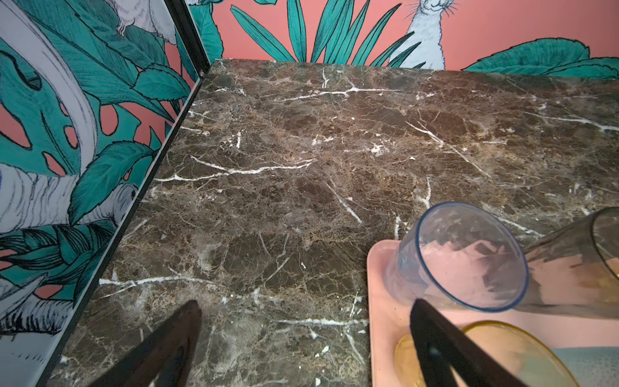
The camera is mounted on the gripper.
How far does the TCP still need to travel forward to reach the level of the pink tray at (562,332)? 9.5 cm
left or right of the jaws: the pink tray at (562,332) Right
